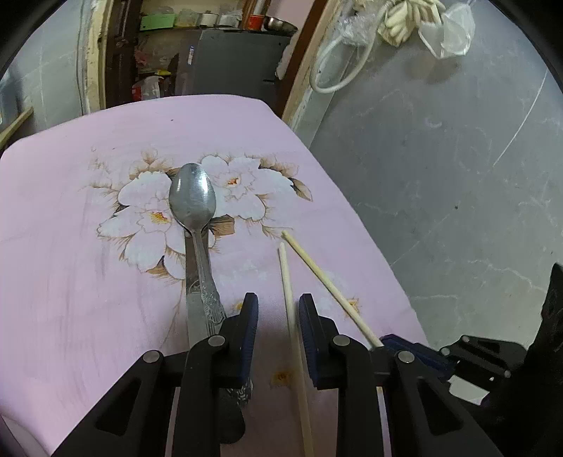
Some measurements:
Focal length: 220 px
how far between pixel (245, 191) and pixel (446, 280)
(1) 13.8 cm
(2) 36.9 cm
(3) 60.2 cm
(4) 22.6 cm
(3)
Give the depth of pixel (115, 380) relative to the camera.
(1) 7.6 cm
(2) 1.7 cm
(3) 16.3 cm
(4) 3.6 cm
(1)
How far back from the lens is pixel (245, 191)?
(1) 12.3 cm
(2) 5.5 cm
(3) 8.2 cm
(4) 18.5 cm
(4)
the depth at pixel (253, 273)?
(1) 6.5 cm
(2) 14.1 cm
(2)
